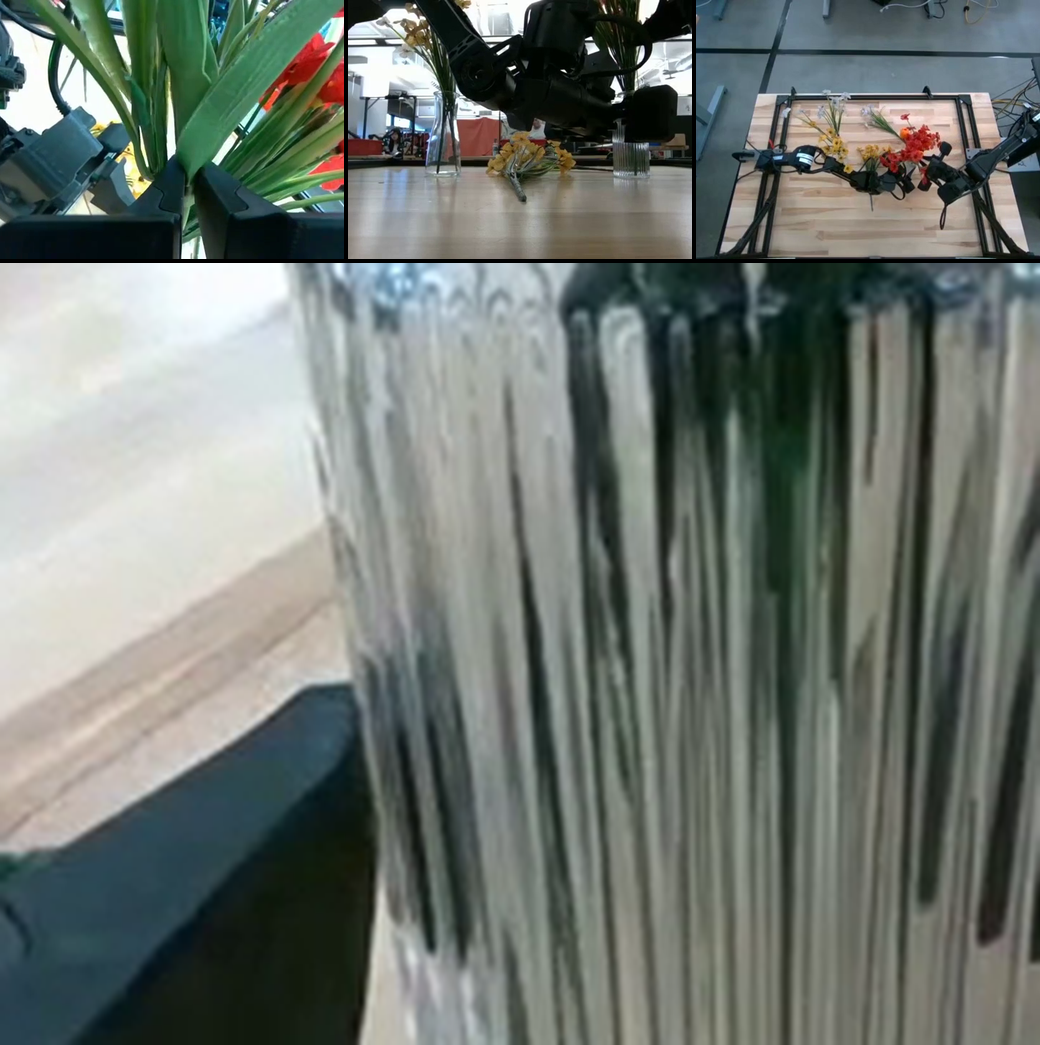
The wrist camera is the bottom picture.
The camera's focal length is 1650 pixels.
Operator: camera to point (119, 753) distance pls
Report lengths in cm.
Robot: 22.8
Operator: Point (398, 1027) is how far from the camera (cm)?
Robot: 18.3
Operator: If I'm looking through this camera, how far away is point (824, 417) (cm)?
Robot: 7.1
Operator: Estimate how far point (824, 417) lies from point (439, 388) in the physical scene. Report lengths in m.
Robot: 0.018
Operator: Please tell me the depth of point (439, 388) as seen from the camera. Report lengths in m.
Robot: 0.076
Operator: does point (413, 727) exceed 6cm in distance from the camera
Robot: Yep.
